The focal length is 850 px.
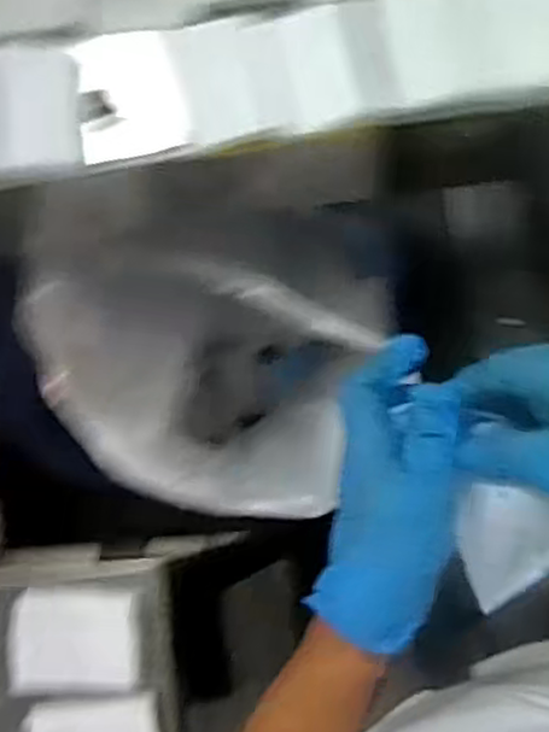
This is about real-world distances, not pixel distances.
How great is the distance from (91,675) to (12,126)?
393 mm

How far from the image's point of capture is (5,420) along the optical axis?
135.0cm

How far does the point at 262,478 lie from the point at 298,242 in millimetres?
267

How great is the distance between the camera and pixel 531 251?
142.4cm

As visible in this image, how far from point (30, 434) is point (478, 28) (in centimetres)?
96.9

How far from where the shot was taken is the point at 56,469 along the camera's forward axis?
140.8 centimetres

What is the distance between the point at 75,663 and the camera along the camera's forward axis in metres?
0.611

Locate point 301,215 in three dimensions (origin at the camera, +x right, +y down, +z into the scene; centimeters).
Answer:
(3.4, -16.1, 95.5)

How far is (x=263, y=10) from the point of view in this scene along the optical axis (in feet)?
2.164

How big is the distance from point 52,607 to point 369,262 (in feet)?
1.818

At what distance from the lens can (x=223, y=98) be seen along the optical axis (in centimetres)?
65.0

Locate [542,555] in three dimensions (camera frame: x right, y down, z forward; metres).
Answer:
(0.155, 0.109, 0.467)

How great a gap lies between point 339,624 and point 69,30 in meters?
0.541

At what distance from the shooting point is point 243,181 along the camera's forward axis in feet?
3.030

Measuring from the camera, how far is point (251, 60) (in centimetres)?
64.1

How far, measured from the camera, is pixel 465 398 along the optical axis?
458 mm

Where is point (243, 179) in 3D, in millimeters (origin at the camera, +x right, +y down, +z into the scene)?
(-26, -190, 920)
